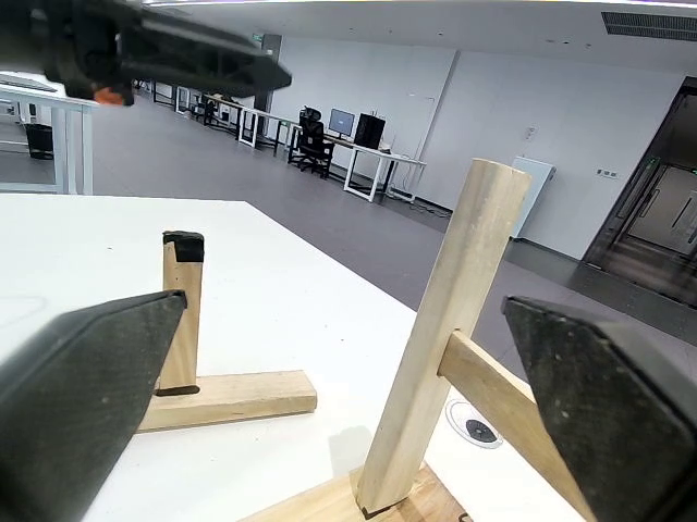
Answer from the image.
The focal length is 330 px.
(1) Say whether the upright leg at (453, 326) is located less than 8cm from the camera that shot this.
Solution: no
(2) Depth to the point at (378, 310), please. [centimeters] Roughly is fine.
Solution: roughly 49cm
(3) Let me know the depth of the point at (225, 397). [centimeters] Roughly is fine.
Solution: roughly 26cm
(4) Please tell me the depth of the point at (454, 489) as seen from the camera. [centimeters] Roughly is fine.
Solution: roughly 26cm
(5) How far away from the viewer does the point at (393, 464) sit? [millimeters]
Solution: roughly 193mm
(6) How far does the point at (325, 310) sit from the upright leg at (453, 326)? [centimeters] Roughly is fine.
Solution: roughly 28cm
